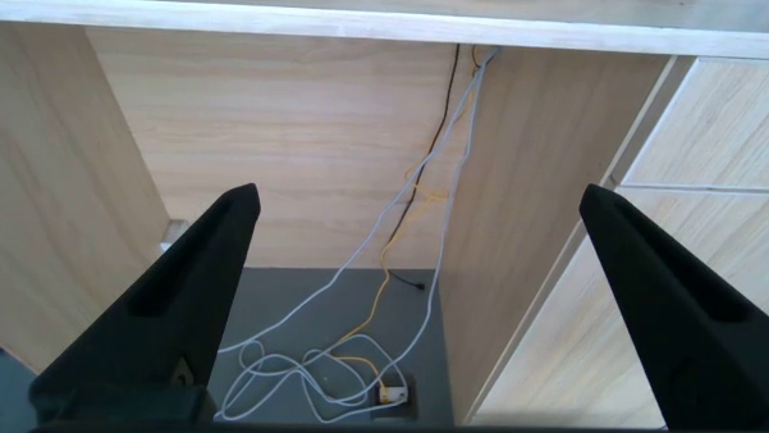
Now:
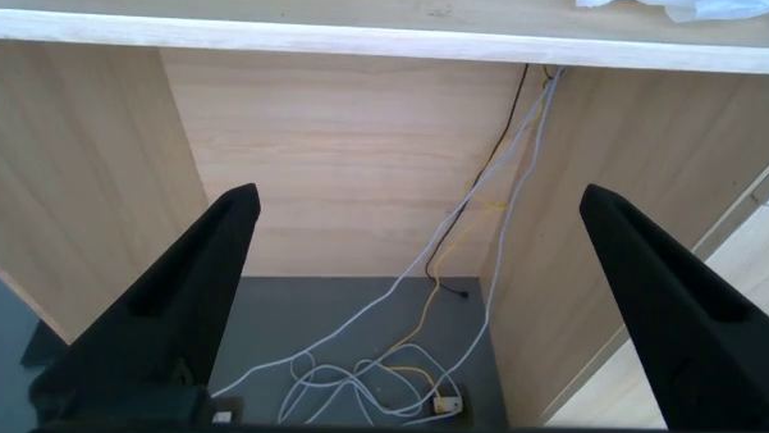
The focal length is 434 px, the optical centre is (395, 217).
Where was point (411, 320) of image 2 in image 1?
[364, 311]
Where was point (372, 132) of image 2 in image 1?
[312, 121]
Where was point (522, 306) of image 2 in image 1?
[463, 297]
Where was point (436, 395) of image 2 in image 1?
[381, 384]
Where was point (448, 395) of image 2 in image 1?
[394, 385]
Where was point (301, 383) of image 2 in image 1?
[248, 372]
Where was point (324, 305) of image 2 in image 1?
[278, 295]
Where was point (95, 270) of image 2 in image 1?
[2, 252]
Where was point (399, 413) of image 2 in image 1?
[343, 402]
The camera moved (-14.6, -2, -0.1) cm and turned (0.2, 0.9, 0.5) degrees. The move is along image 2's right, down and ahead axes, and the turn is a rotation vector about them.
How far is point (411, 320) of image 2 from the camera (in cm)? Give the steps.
In image 1: (364, 311)
Lens distortion: small
Without the rotation = (364, 311) rotated by (-0.2, -0.9, -0.5) degrees = (358, 313)
Shift in x = 358 − 411 = -53 px
Pixels from centre = 358 − 395 = -37 px
Depth = (focal length × move right − pixels from centre × move ahead) / shift = (434 × (-14.6) − (-37) × (-0.1)) / (-53) = (-6336.4 − 3.7) / (-53) = -6340.1 / (-53) = 119.6 cm
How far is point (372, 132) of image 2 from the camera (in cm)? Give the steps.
In image 1: (312, 121)
Lens distortion: small
Without the rotation = (312, 121) rotated by (-0.2, -0.9, -0.5) degrees = (304, 123)
Shift in x = 304 − 372 = -68 px
Pixels from centre = 304 − 395 = -91 px
Depth = (focal length × move right − pixels from centre × move ahead) / shift = (434 × (-14.6) − (-91) × (-0.1)) / (-68) = (-6336.4 − 9.1) / (-68) = -6345.5 / (-68) = 93.3 cm
